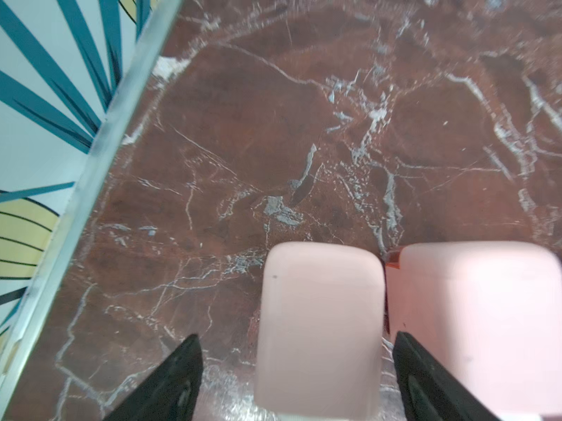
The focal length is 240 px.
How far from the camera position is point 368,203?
17.9cm

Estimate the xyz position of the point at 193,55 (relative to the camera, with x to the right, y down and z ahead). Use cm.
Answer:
(-7.5, -12.6, 21.0)

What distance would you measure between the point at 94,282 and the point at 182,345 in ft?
0.471

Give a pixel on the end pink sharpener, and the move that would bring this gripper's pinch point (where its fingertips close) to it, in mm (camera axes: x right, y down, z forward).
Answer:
[320,292], offset (9, -18, 2)

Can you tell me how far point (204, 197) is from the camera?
190 mm

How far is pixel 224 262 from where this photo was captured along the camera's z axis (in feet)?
0.595

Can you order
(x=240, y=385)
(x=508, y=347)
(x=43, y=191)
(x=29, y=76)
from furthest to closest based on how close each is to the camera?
(x=43, y=191)
(x=29, y=76)
(x=240, y=385)
(x=508, y=347)

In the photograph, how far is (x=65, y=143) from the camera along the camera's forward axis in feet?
0.764

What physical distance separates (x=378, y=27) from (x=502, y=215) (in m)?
0.180

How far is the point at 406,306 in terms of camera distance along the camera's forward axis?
12.8cm

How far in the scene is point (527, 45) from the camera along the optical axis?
0.187 meters

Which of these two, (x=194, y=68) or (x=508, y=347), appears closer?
(x=508, y=347)

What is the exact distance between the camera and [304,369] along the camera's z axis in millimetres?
94

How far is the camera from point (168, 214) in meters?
0.191

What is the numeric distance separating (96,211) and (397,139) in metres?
0.244

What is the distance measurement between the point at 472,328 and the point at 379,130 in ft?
0.471

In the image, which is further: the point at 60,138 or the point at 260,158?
the point at 60,138

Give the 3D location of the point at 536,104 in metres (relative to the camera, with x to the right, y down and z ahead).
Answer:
(0.213, -0.083, 0.179)
